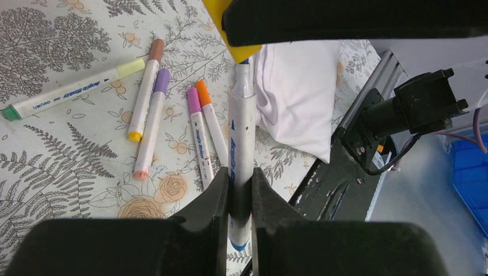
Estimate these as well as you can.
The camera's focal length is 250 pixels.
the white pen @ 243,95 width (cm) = 1.1
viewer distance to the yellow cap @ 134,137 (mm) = 232
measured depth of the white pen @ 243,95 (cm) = 10.2
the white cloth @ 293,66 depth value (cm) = 36.6
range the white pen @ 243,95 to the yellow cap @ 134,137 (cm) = 16.7
